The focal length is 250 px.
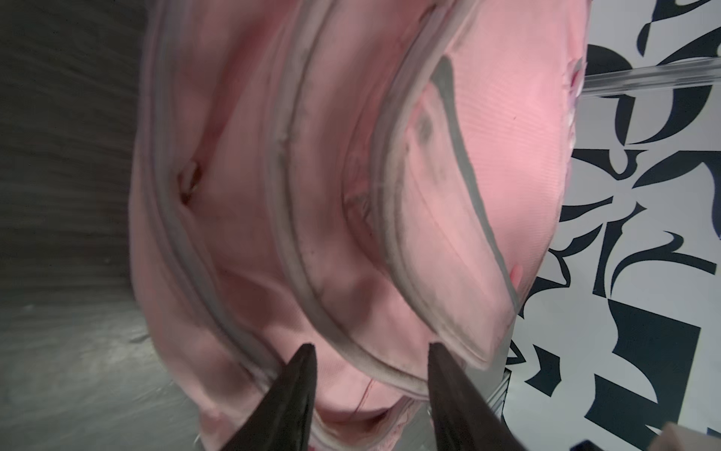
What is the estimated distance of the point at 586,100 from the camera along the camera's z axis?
64.9 cm

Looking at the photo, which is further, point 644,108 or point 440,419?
point 644,108

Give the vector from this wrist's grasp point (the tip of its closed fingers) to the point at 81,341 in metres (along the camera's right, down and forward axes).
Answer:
(-0.106, -0.008, 0.000)

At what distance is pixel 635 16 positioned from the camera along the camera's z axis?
0.462 m

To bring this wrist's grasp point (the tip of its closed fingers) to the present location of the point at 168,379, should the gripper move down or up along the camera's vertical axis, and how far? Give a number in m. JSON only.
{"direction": "down", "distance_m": 0.019}

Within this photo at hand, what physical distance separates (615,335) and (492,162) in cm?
70.9

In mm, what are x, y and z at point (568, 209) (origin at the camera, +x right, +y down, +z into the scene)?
(515, -18, 648)

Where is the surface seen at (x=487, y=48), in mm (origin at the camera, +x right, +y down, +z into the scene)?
(44, -57, 92)

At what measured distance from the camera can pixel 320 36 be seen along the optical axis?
0.216 ft

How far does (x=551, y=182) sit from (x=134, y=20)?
0.248m

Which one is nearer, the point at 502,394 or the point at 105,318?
the point at 105,318

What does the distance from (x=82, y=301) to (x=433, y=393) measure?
0.130 m

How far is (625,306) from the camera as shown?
1.835ft

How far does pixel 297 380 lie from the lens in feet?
0.244

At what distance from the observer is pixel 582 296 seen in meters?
0.609

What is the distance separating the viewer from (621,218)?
582 millimetres

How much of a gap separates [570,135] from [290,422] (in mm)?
241

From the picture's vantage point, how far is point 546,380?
635mm

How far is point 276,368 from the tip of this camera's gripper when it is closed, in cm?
3.5

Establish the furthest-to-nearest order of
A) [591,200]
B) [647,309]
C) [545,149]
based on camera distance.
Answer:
[591,200] → [647,309] → [545,149]

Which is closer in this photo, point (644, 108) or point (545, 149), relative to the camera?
point (545, 149)

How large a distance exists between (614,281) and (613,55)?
0.470 m

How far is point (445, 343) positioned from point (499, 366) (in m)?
0.601

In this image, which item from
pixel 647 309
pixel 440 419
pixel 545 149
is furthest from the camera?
pixel 647 309

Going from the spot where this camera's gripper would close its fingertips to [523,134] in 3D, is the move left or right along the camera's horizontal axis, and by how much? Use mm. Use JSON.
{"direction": "right", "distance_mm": 89}

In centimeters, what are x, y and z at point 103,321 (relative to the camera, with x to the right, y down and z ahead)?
(-10.2, 3.8, 9.7)

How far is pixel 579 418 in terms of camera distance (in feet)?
1.927
